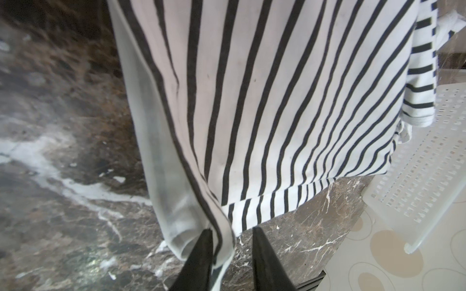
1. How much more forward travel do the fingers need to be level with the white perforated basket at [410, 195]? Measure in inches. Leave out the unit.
6.9
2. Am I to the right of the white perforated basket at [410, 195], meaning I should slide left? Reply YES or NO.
NO
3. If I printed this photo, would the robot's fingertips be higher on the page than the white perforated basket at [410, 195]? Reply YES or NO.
NO
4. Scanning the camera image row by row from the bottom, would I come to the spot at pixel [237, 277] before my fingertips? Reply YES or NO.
YES
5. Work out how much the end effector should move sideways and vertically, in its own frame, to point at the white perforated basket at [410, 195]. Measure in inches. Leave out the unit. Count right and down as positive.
[13.1, 5.1]
